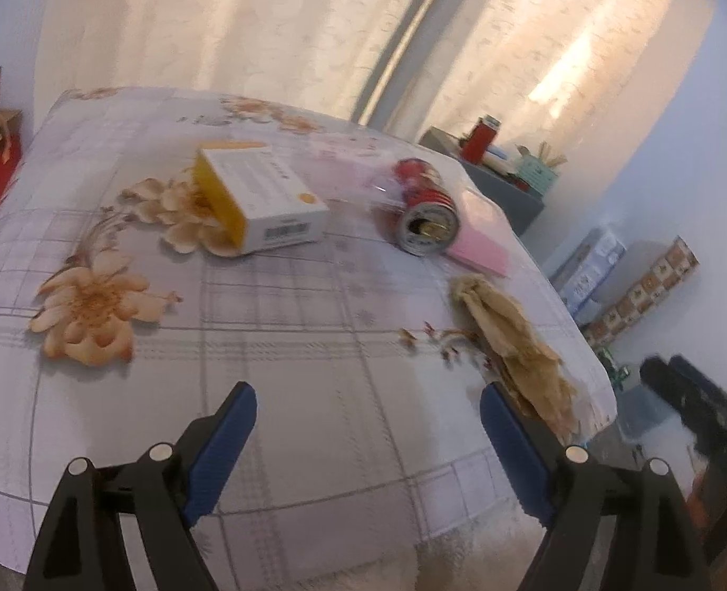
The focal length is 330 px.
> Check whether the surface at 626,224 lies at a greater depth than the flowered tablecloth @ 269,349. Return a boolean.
True
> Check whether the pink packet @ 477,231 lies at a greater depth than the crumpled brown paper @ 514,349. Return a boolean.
True
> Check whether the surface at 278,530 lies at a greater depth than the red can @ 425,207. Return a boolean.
False
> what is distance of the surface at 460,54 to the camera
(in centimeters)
Roughly 80.6 centimeters.
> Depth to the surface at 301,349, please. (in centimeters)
About 17.8 centimeters.
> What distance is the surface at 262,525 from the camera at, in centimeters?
Looks like 10.7 centimeters.
